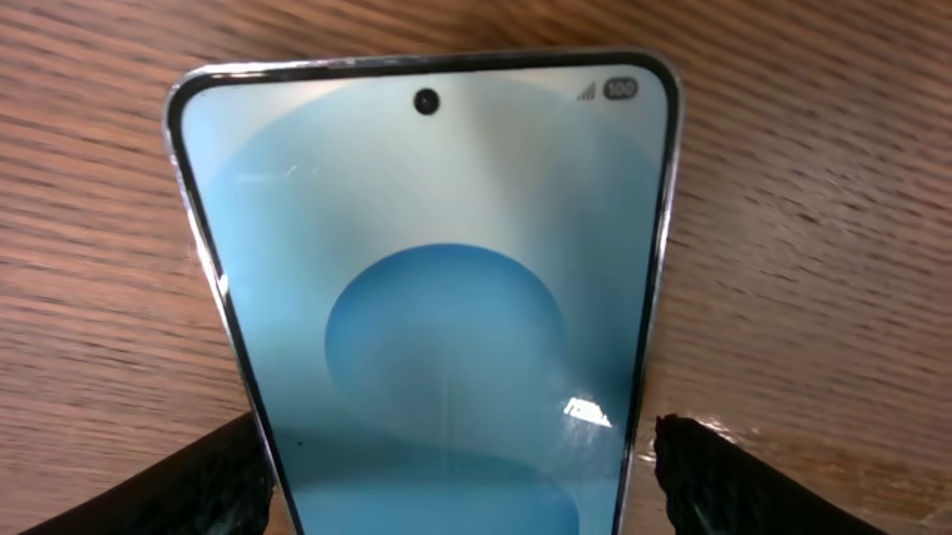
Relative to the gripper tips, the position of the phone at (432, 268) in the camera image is higher.
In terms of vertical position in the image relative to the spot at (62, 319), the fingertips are further down.
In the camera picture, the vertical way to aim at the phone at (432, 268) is up.
